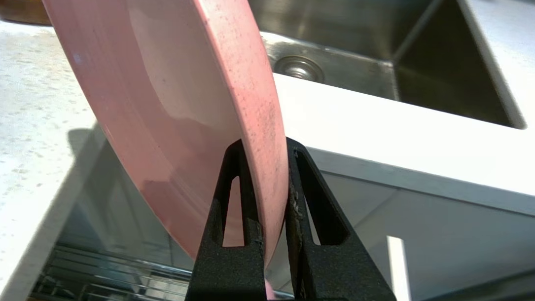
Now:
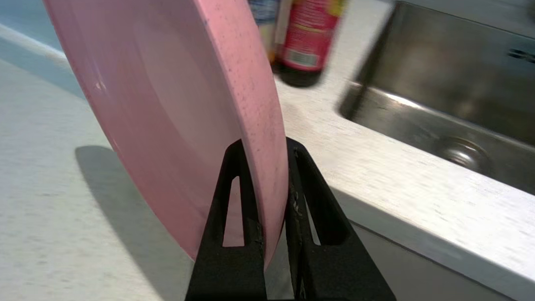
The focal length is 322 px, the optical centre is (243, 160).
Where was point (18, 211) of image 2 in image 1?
out of view
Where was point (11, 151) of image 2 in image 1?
out of view
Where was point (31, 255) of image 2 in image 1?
out of view
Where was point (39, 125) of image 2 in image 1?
out of view
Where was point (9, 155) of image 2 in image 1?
out of view
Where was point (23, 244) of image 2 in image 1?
out of view
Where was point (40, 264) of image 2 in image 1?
out of view
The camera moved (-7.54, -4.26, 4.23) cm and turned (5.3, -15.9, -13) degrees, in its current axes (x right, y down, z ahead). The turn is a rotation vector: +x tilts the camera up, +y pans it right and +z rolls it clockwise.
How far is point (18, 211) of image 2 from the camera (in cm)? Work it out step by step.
Match in image 1: out of view, so can't triangulate
Depth ~ 31.1 cm
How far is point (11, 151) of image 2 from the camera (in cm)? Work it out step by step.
Match in image 1: out of view, so can't triangulate
Depth ~ 36.3 cm
